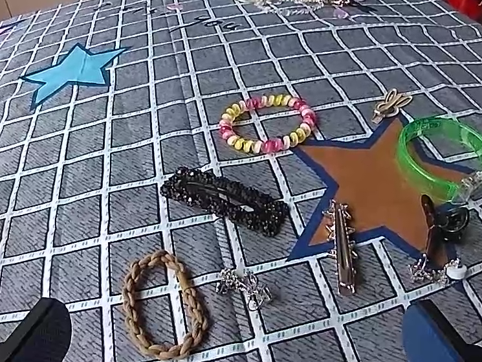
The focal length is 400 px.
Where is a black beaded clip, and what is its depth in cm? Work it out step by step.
Position in the image: (254, 210)
Edge pixels: (169, 177), (283, 220)
Size in pixels = sqrt((283 - 169)^2 + (220 - 177)^2) = 122 px
True size ≈ 8.0 cm
Depth = focal length * true size / size in pixels = 400 * 8.0 / 122 = 26.2 cm
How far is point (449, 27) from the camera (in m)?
0.42
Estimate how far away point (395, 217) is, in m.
0.23
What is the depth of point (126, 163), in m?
0.28
